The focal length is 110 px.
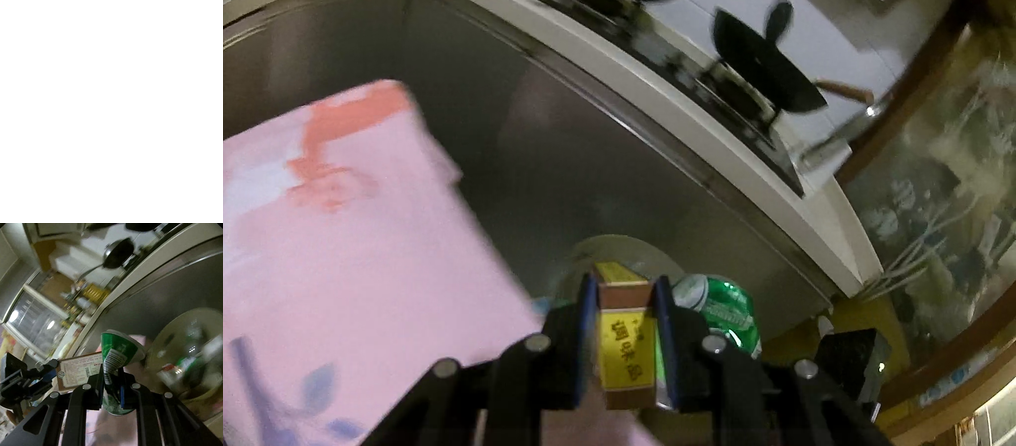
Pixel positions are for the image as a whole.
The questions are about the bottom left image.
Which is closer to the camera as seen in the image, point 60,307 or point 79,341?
point 79,341

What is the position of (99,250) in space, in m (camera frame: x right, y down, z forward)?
(-0.128, -0.917, 0.877)

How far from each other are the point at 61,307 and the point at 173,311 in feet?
4.529

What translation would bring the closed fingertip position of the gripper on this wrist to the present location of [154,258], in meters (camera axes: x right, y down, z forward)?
(0.122, -0.265, 0.101)

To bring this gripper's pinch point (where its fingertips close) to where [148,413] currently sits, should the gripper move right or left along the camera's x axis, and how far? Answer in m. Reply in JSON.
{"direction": "right", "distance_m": 0.022}

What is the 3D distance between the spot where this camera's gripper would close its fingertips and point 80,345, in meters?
0.755

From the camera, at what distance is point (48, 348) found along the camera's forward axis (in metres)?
1.319

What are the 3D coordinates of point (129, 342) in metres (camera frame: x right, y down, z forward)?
(0.017, 0.008, 0.101)

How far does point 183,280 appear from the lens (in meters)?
0.233

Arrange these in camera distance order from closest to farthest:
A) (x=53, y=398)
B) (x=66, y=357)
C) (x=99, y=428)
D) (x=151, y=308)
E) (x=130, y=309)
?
(x=53, y=398) < (x=99, y=428) < (x=151, y=308) < (x=130, y=309) < (x=66, y=357)

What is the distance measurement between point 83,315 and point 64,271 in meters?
0.769

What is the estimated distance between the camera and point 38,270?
3.842 ft

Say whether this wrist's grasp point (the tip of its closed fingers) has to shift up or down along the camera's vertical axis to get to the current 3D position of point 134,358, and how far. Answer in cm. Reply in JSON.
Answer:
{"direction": "up", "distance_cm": 1.9}

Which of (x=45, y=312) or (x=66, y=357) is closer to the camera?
(x=66, y=357)

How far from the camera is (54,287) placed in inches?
51.17

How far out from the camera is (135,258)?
0.490 metres

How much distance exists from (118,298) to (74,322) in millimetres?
848

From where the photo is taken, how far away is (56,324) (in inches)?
54.42

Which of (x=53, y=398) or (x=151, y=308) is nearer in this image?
(x=53, y=398)

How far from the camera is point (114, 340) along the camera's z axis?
100 millimetres

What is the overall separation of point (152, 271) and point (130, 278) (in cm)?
10.1

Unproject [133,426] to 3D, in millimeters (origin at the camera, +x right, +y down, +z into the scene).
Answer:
(38, 155, 125)

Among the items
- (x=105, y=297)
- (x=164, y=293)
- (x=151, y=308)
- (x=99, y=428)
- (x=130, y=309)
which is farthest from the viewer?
(x=105, y=297)

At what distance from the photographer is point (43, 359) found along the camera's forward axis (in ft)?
4.074

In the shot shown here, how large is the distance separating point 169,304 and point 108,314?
57.9 cm

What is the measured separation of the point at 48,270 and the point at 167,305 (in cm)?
165.9

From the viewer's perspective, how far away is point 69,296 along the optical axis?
3.736ft
